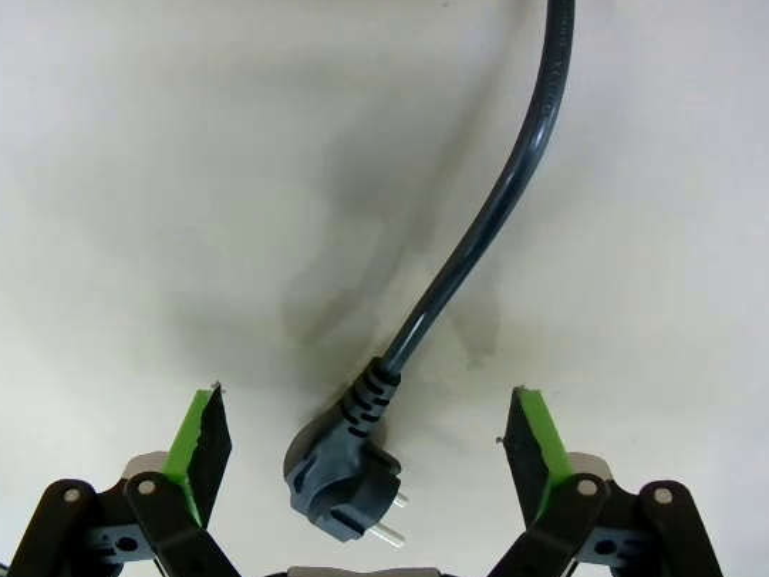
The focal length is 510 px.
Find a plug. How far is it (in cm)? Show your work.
Location: (341, 479)
Endpoints: (286, 458), (386, 452)
Span in pixels = sqrt((386 - 286)^2 + (458 - 452)^2) = 100 px
Actual span: about 3.3 cm
Distance from the camera = focal length * actual span / span in pixels = 510 * 3.3 / 100 = 16.8 cm
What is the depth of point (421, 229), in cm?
14.3
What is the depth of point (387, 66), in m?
0.125
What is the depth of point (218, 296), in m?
0.160
